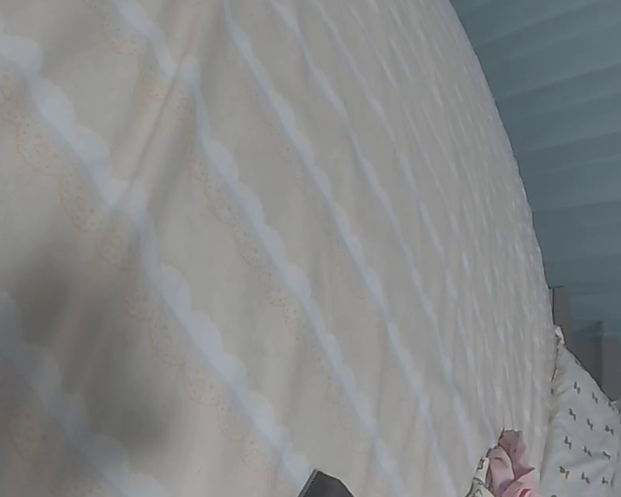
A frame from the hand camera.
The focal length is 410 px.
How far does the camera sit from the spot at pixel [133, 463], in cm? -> That's 14.7cm.
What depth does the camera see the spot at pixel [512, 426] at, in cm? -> Maybe 74.8cm.
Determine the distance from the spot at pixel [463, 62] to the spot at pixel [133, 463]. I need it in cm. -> roughly 94.7cm
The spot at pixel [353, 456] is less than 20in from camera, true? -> Yes
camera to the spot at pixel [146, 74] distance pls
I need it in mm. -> 192mm or so.
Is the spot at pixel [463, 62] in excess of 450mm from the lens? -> Yes
